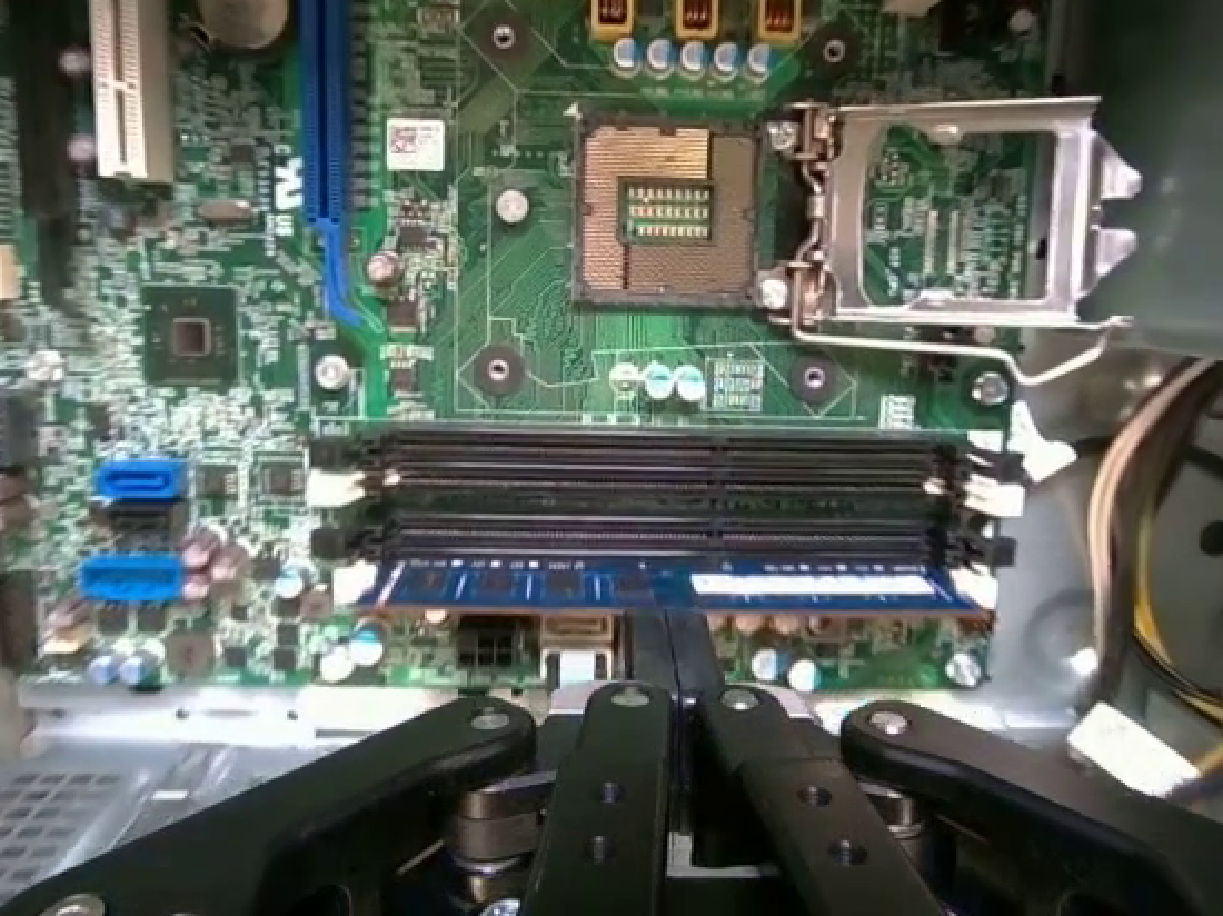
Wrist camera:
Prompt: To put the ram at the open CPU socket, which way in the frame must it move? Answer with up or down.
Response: up

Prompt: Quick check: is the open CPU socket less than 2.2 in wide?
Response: yes

